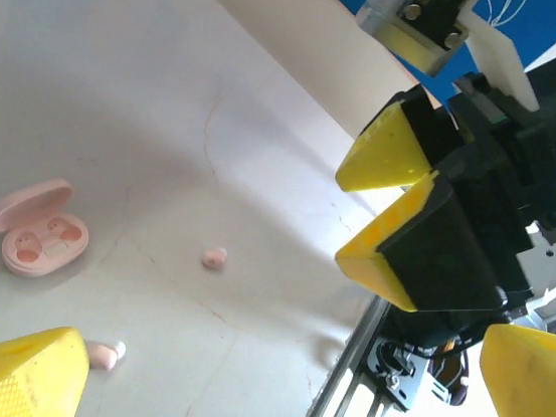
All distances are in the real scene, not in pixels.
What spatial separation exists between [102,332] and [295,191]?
291 millimetres

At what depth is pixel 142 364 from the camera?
29.7 cm

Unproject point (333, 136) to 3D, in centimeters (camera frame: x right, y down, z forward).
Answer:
(9.1, -11.9, 65.0)

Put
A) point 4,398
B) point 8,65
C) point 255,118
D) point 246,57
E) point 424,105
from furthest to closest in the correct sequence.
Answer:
point 246,57, point 255,118, point 8,65, point 424,105, point 4,398

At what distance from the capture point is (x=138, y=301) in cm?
32.1

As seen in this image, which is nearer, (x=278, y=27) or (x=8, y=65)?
(x=8, y=65)

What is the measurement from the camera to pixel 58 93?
1.284ft

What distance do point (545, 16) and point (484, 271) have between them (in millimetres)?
549

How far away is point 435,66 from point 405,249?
0.077m

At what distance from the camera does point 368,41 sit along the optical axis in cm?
66.4

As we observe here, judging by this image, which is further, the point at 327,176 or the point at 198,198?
the point at 327,176

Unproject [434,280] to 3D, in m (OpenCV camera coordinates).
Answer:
(0.063, 0.029, 0.159)

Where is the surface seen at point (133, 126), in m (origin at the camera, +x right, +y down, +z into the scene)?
(-0.156, -0.089, 0.422)

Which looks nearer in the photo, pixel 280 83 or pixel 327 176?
pixel 327 176

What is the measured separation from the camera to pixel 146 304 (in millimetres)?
323

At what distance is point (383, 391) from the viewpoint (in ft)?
1.322

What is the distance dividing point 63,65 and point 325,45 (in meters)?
0.449

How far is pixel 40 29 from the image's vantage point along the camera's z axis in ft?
1.396

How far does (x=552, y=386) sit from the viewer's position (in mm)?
72

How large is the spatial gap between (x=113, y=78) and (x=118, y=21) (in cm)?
11.7

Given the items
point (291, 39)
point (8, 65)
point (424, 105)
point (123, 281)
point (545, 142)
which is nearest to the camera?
point (545, 142)

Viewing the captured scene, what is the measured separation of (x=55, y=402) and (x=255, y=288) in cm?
31.2

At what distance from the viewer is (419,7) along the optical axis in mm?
149
